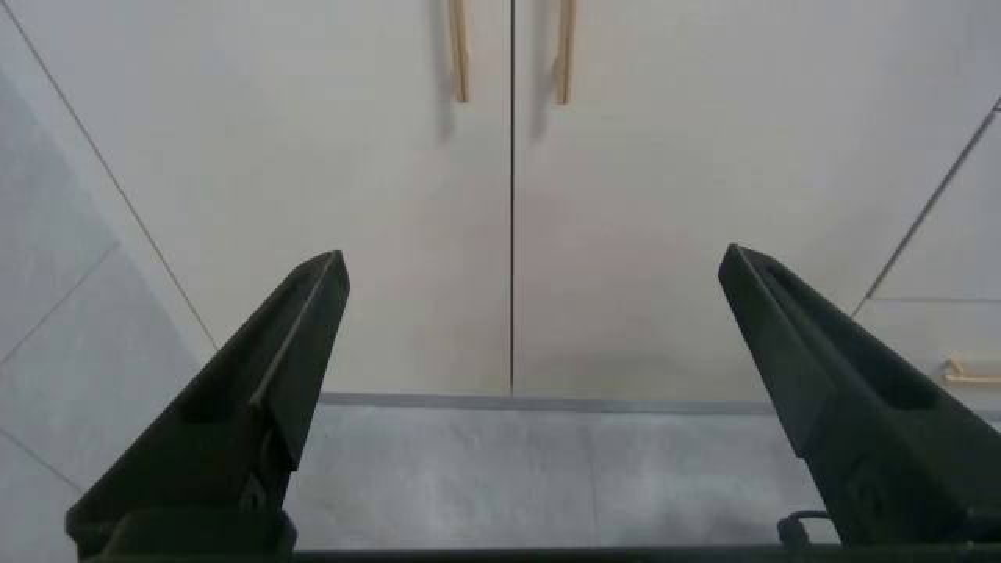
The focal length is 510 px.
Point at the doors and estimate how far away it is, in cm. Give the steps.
Pixel: (657, 186)
Endpoints: (516, 201), (925, 201)
Size in the image = 925 - 516 = 409 px
Physical size ≈ 34.8 cm
Distance from the camera = focal length × physical size / size in the image = 510 × 34.8 / 409 = 43.4 cm
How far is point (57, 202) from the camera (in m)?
0.463
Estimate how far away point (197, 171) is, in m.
0.462
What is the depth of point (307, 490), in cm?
69.0
